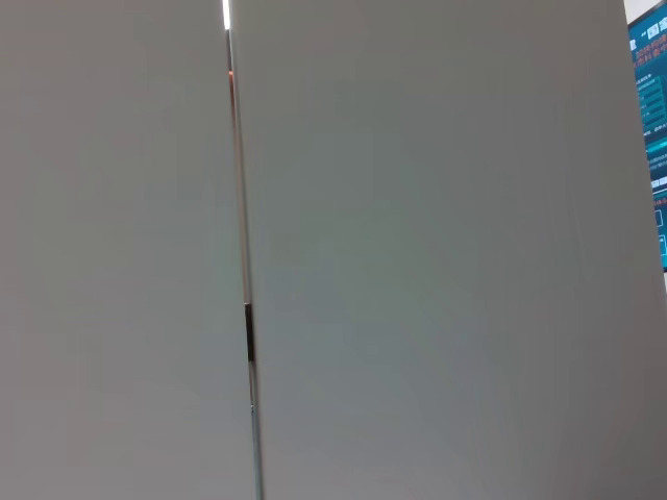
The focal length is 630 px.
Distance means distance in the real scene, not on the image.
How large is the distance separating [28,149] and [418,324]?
11.78 inches

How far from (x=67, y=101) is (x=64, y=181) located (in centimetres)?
5.2

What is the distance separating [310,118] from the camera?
1.558ft

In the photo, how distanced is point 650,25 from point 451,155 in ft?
16.073

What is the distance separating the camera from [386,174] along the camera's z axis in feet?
1.633

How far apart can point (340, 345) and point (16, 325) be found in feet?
0.697

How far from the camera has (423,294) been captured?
50.1 cm

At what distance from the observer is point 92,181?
0.408 metres

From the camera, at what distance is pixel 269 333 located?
1.454ft

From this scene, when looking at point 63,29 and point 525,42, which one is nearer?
point 63,29

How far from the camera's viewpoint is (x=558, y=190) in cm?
57.6

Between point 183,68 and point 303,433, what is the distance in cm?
26.9

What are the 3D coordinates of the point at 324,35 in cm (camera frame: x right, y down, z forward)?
(-1.2, -16.6, 48.8)

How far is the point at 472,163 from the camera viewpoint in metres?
0.537

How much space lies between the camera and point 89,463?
38.8 centimetres

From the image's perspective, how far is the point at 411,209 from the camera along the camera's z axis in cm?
50.4

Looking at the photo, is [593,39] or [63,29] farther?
[593,39]

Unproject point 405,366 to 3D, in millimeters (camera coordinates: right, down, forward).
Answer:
(50, 88, 487)

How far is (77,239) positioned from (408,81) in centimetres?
28.1

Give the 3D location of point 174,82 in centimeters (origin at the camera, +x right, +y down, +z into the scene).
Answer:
(-11.4, -11.6, 43.6)

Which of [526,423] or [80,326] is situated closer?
[80,326]
